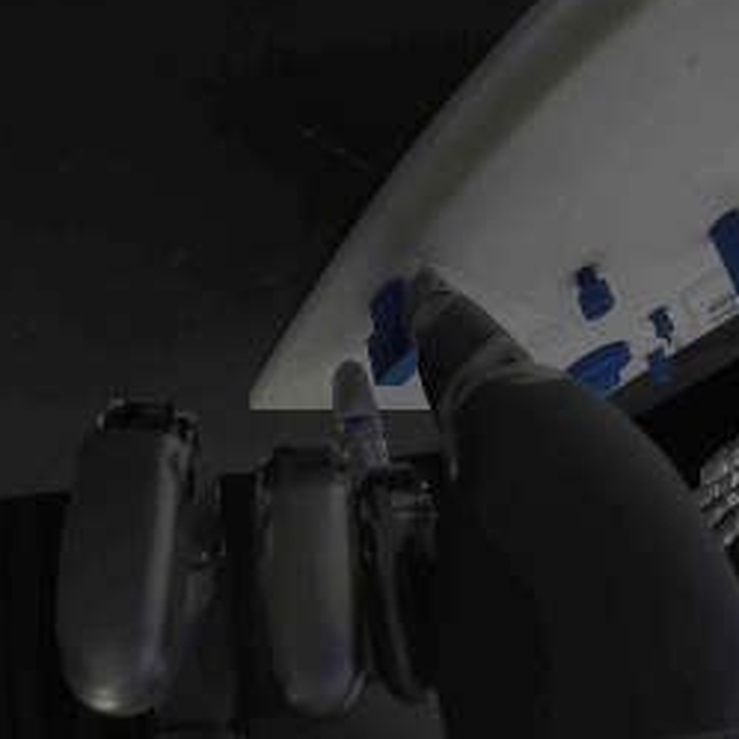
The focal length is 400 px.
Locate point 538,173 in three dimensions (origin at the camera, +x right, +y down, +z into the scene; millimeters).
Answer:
(43, -44, 97)

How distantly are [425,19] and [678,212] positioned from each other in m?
0.110

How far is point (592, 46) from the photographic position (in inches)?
2.81

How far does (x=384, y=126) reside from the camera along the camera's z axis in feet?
0.338

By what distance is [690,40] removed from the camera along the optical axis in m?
0.064

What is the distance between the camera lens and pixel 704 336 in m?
0.333

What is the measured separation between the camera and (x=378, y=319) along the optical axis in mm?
139

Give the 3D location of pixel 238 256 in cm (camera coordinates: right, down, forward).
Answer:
(-4.2, -2.9, 12.5)

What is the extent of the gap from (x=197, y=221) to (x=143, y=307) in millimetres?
36

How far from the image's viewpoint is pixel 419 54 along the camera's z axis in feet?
0.290

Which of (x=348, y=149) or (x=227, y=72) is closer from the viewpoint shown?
(x=227, y=72)

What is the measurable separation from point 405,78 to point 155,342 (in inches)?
4.39

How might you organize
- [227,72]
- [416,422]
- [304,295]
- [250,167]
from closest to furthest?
[227,72], [250,167], [304,295], [416,422]

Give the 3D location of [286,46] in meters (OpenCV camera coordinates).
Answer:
(-0.021, -0.058, 0.080)

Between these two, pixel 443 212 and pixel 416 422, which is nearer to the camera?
pixel 443 212

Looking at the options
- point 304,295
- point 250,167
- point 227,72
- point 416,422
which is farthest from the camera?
point 416,422

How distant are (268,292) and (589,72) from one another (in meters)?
0.113

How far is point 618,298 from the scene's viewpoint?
6.55 inches

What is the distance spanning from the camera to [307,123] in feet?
0.318

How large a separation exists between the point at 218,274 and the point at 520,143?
9.6cm

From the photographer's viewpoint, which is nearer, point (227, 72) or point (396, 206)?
point (227, 72)

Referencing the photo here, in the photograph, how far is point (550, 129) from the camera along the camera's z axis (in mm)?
85

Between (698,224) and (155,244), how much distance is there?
19.8cm
